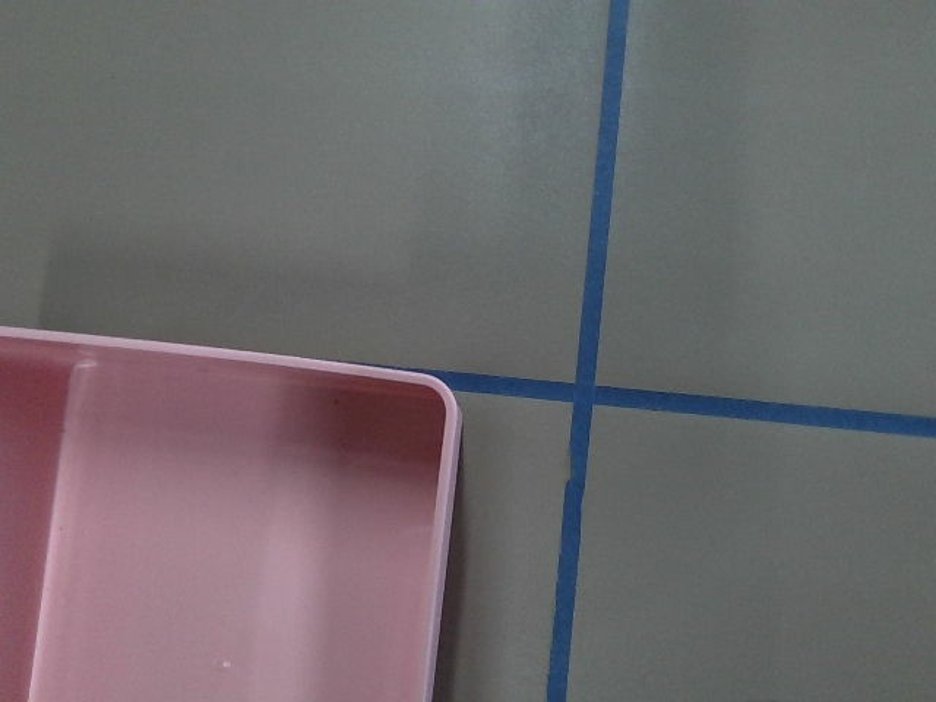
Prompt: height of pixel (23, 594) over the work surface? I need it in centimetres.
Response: 1.6 cm

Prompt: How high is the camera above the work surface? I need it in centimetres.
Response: 36.4 cm

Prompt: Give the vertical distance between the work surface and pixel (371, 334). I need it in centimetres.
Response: 0.0 cm

